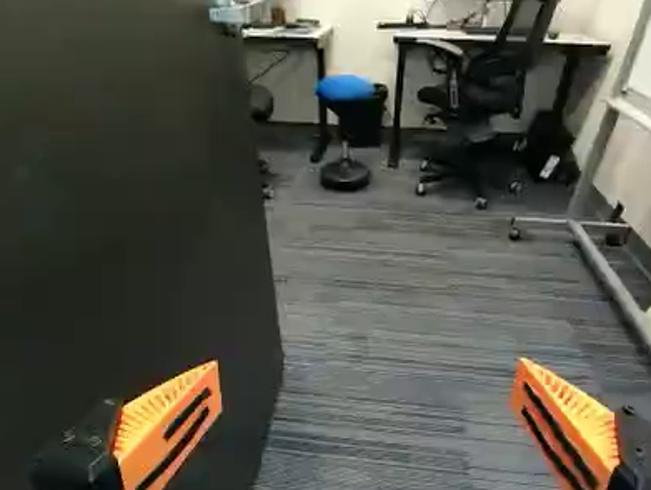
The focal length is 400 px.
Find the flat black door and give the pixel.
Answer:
(27, 180)

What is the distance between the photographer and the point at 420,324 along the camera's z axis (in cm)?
146.3

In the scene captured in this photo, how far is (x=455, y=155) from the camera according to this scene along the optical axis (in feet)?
8.976

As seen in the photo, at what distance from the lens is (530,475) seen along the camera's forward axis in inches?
37.74

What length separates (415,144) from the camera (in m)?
3.143

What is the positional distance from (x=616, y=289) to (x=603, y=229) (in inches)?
22.07

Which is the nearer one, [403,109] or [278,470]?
[278,470]

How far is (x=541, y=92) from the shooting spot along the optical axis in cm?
280.3

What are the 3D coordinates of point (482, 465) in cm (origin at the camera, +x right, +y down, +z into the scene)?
(42.2, 59.6, 99.1)

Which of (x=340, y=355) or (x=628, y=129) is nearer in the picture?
(x=340, y=355)

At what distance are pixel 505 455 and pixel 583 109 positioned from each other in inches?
93.47

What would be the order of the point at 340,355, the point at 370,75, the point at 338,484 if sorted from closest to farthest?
1. the point at 338,484
2. the point at 340,355
3. the point at 370,75

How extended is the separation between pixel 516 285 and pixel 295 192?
1.390 metres

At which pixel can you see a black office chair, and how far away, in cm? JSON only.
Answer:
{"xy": [496, 74], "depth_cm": 202.5}

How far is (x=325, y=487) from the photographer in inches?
38.33

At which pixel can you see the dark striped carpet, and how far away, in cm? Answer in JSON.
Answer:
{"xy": [392, 447], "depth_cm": 105.4}

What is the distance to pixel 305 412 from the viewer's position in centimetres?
116.8

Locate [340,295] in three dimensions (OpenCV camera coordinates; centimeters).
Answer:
(6.3, 21.2, 162.7)

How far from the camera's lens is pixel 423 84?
2.953m

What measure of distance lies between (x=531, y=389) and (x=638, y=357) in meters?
1.535
